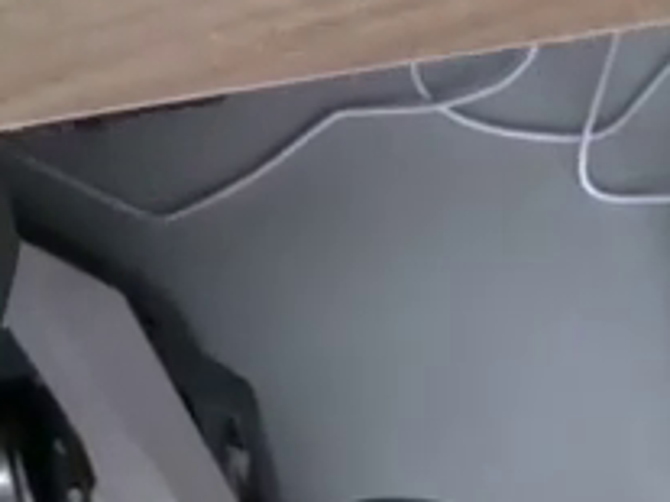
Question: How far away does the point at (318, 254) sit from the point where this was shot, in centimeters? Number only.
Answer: 102.6

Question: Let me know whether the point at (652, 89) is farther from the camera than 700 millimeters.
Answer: yep

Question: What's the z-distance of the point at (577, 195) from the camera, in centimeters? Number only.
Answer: 104.0

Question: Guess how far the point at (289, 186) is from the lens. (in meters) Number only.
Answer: 1.015

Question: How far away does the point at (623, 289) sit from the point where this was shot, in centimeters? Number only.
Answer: 105.6

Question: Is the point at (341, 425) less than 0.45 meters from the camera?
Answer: nope

